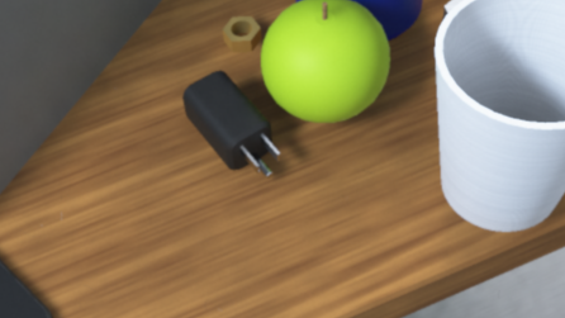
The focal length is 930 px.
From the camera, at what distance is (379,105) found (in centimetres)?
51.5

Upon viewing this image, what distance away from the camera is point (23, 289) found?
44.7cm

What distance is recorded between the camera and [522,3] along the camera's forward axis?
0.431m

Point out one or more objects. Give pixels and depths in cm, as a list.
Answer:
- nut (238, 28): 54.8 cm
- cup (526, 79): 46.3 cm
- charger (229, 122): 47.7 cm

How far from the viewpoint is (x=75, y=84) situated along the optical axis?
1.697 feet

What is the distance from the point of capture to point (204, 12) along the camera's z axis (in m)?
0.563

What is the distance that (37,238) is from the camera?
47.3 centimetres

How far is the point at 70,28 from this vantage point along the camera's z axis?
492mm

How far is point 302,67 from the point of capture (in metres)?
0.465
